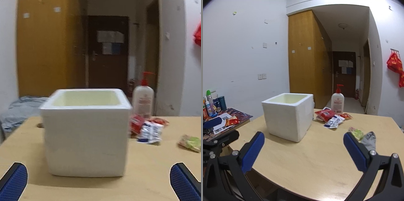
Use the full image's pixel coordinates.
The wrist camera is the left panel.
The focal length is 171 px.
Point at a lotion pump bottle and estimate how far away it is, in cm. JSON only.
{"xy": [142, 98], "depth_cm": 62.7}
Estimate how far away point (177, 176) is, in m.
0.097
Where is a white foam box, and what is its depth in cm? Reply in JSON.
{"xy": [86, 134], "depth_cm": 32.8}
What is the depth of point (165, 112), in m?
2.215
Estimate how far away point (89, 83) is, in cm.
434.6
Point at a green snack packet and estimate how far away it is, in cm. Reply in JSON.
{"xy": [190, 143], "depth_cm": 45.7}
